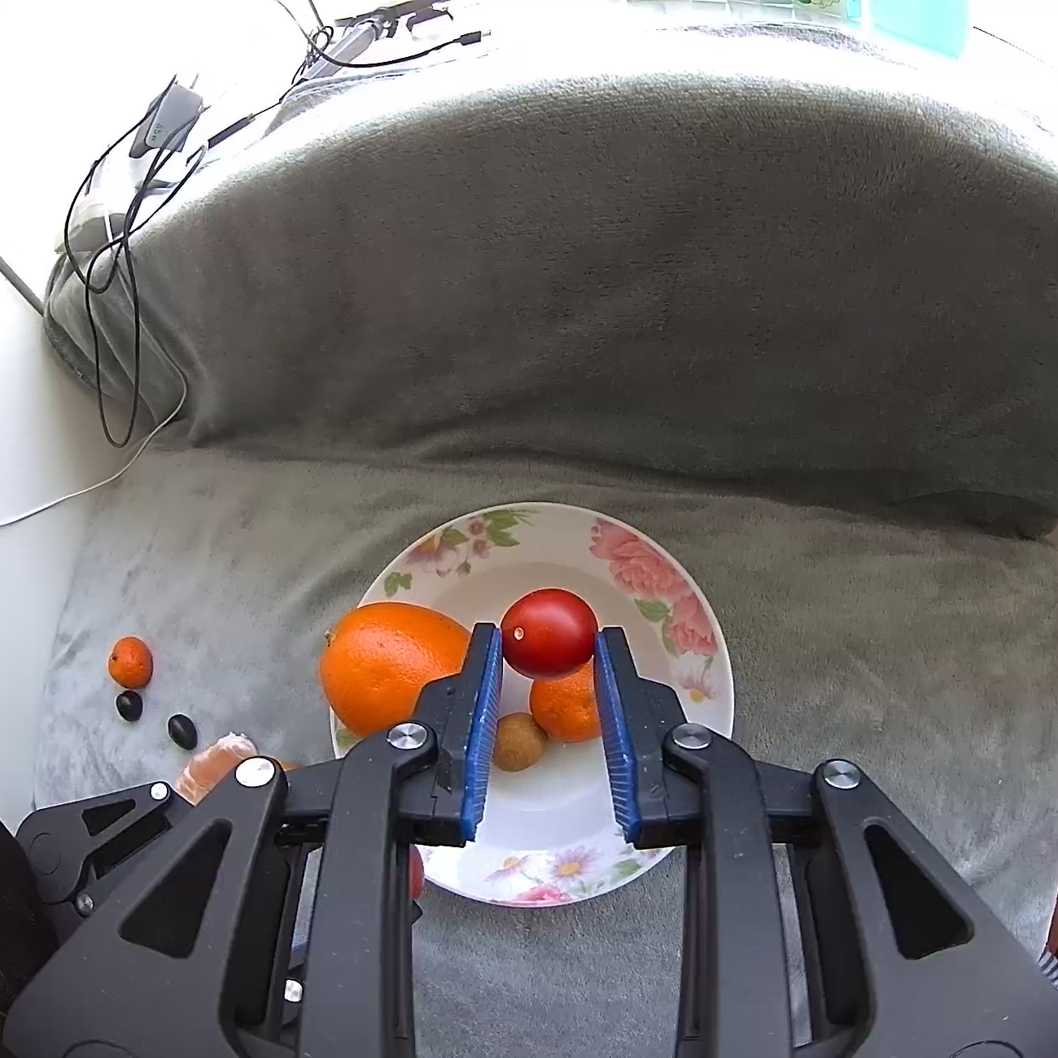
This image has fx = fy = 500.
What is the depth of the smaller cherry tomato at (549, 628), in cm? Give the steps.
Actual size ≈ 2.3 cm
Opposite edges: (549, 588), (549, 679)
Apparent size = 679 − 588 = 91 px
Distance from the camera = focal length × actual size ÷ apparent size = 500 × 2.3 ÷ 91 = 12.6 cm
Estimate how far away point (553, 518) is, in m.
0.229
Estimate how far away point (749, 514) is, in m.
0.237
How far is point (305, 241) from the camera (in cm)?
17.9
